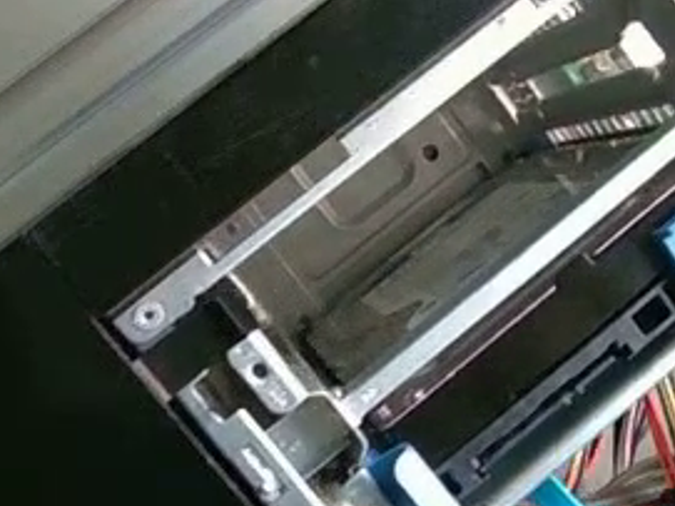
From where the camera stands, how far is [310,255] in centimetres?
34.1

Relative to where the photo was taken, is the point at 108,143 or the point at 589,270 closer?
the point at 589,270

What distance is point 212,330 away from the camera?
0.175 metres

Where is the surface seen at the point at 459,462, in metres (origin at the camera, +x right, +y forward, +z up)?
(0.024, 0.197, -0.042)

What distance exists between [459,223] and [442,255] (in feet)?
0.089

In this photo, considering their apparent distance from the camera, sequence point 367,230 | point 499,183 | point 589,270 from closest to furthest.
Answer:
point 589,270
point 499,183
point 367,230

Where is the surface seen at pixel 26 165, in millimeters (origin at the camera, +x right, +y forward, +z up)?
(-105, 334, 29)

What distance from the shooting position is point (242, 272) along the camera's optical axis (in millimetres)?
337

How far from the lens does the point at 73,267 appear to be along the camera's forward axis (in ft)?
0.543

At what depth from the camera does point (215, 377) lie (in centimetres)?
18.4

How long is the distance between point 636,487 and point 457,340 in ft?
0.464

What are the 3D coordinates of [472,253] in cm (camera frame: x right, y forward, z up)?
(3.6, 26.4, 0.0)

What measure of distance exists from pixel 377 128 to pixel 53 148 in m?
0.188

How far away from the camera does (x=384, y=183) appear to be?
344mm

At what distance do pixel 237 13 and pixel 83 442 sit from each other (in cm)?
20.8

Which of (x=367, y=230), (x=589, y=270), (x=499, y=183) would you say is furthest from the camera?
(x=367, y=230)

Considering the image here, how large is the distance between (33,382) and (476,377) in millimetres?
85

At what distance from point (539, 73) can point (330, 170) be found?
14.5 centimetres

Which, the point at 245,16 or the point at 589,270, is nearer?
the point at 589,270

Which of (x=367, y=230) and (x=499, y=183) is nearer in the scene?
(x=499, y=183)

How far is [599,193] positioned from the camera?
0.198 m

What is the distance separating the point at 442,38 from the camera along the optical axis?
0.564 ft

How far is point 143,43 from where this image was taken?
0.337 metres
